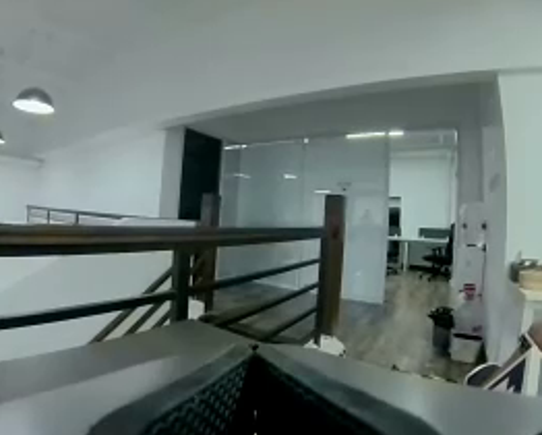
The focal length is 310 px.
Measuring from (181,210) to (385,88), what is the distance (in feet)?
10.186

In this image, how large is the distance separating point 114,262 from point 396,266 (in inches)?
225.98

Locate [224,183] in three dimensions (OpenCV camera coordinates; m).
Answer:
(-0.799, -0.584, 5.276)

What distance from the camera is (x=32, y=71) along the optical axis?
4407 mm

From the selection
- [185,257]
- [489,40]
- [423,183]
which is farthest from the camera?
[423,183]

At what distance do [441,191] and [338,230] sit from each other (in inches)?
175.94

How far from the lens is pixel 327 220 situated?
8.484ft

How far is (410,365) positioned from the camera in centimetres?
231.6

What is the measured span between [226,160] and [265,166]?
2.284 ft

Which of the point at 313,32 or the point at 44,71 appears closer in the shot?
the point at 313,32

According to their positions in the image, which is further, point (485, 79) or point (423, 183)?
point (423, 183)

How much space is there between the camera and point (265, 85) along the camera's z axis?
9.290ft

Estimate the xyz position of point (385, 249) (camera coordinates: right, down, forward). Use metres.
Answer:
(1.624, 0.466, 4.303)

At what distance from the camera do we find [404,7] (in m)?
2.133

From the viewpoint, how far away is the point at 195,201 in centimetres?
458.0

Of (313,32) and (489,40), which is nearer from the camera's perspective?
(489,40)

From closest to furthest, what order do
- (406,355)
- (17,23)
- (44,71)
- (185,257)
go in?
(185,257) → (406,355) → (17,23) → (44,71)

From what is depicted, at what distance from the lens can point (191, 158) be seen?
4.461 meters

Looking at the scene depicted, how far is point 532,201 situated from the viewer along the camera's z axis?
69.79 inches

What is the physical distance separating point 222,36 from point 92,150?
3286mm

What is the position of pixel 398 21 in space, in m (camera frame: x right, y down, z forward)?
(1.057, -1.569, 2.169)

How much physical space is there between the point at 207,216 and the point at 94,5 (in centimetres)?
312.8

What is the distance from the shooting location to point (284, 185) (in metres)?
5.126
